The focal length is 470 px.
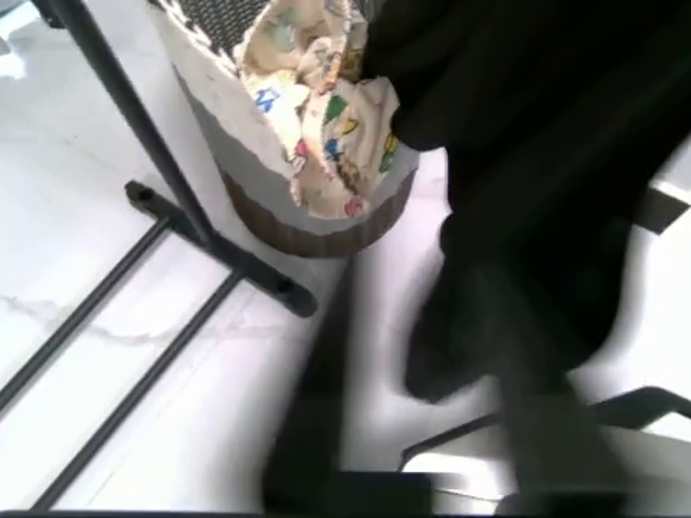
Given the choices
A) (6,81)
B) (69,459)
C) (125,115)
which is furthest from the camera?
(6,81)

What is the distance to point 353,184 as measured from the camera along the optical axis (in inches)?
15.02

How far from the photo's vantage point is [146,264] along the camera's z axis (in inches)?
31.55

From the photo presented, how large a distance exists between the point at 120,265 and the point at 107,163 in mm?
243

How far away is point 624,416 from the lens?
441mm

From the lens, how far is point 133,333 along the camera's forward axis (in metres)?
0.747

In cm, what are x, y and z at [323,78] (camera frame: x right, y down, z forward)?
(-1.5, -13.1, 33.9)

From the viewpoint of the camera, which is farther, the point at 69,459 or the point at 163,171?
the point at 69,459

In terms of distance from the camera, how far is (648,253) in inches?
30.61

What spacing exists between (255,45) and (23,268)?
2.278 ft

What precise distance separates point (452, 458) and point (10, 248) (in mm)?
801

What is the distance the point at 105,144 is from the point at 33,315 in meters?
0.350

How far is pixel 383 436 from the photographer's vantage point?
676 mm

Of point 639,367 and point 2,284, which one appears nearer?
point 639,367

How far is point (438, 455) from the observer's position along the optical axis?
0.414 meters

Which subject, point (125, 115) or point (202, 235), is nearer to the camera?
point (125, 115)

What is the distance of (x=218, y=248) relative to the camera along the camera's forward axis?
75.7 centimetres

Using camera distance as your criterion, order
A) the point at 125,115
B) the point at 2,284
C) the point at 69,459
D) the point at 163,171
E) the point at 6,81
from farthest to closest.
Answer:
the point at 6,81 > the point at 2,284 > the point at 69,459 > the point at 163,171 > the point at 125,115

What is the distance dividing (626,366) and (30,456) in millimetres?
866

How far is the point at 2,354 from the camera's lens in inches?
28.99

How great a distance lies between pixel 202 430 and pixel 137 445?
0.089 meters

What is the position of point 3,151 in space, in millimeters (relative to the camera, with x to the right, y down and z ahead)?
(-638, -201, 911)

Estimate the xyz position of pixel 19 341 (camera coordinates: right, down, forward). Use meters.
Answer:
(-0.499, 0.128, 0.746)
